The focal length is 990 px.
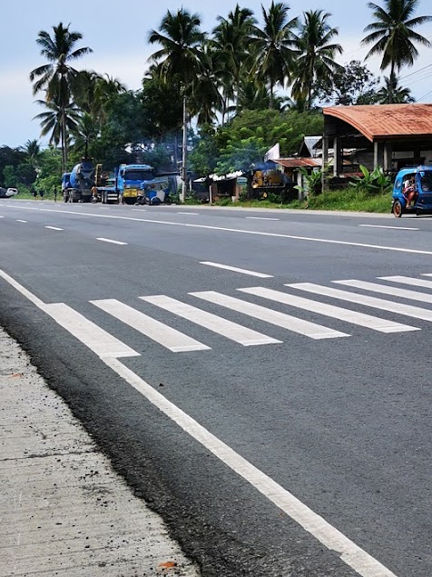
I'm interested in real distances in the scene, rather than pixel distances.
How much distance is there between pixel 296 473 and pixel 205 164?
76.4 meters

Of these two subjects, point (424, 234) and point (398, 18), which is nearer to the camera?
point (424, 234)

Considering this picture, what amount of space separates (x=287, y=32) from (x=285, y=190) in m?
28.0

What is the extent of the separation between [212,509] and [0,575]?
133 centimetres

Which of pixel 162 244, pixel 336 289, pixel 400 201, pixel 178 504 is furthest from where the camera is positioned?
pixel 400 201

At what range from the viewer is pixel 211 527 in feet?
16.6

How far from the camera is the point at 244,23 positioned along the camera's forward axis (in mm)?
78923

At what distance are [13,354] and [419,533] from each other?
6159 millimetres

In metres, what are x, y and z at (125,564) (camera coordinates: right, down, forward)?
(-0.43, 1.31, 4.58)

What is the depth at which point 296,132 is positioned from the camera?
74.6 metres

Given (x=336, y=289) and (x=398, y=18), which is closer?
(x=336, y=289)

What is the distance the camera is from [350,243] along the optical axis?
21430 mm

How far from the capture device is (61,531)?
198 inches

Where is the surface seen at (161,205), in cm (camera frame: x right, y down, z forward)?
(-335, -489, 6046)

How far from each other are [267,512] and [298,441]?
1369mm

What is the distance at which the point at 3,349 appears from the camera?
10.5 meters

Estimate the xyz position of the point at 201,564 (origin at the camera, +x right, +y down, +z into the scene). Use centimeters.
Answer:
(-7, 131, 459)

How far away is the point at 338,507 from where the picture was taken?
5.25m

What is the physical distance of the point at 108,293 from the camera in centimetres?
1469

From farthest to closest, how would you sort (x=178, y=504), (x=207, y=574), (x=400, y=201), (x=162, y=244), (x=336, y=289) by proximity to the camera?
(x=400, y=201), (x=162, y=244), (x=336, y=289), (x=178, y=504), (x=207, y=574)

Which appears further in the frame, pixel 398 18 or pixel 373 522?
pixel 398 18

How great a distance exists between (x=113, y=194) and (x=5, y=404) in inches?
2381

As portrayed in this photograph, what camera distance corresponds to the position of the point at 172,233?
27.7 metres
